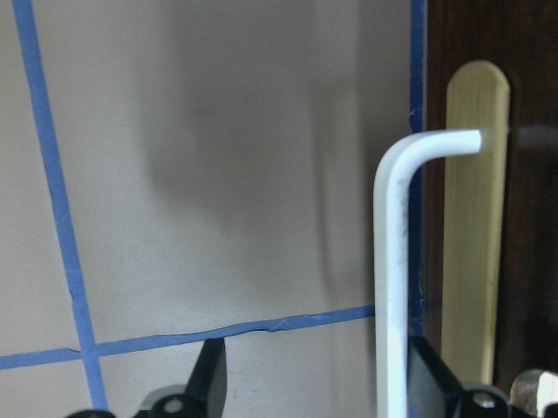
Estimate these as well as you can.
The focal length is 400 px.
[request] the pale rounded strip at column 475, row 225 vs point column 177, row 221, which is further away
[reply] Point column 177, row 221 is further.
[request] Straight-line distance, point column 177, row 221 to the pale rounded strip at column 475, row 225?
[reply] It comes to 18.1cm.
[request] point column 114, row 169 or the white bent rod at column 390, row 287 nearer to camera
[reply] The white bent rod at column 390, row 287 is nearer the lens.
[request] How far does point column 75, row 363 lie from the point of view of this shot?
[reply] Somewhere near 27.8cm.
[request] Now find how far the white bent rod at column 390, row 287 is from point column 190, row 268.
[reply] Around 16.4cm, point to point.
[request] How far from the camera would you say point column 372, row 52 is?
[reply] Its depth is about 27.0cm.
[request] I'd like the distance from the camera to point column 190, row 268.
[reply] Around 27.8cm.
